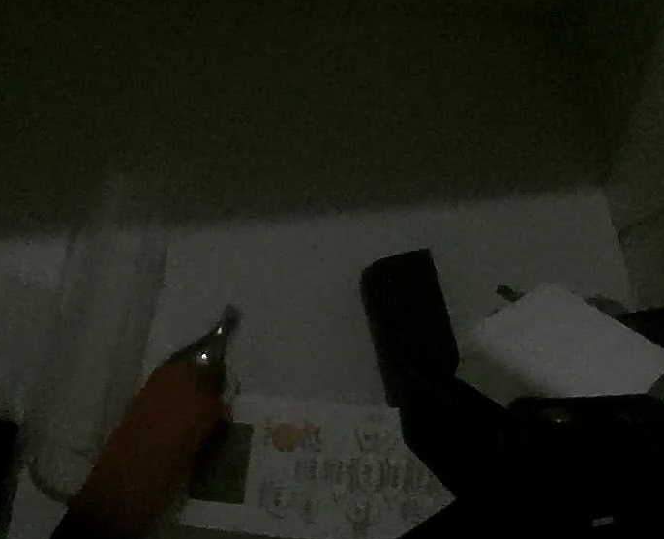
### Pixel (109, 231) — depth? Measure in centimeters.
25.1

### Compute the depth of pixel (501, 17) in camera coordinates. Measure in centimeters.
34.9

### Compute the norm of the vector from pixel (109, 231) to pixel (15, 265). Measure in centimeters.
3.6

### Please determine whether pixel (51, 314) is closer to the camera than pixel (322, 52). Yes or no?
yes

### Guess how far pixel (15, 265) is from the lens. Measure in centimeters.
23.5

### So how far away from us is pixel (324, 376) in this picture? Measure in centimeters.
26.5

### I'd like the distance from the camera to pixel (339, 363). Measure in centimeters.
26.8

